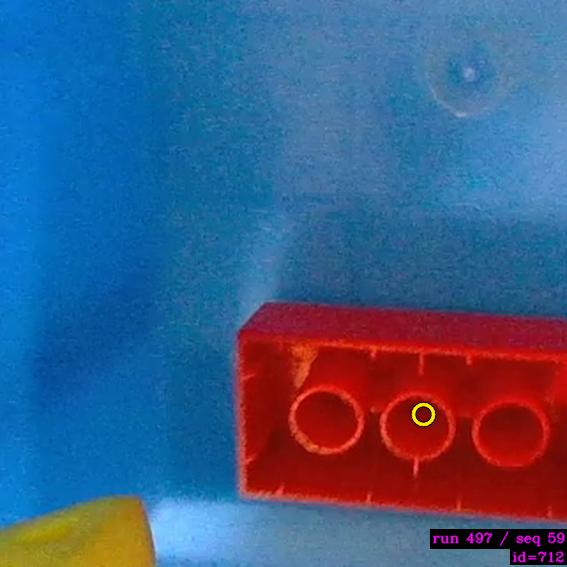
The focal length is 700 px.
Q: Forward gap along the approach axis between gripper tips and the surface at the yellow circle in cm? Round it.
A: ~4 cm.
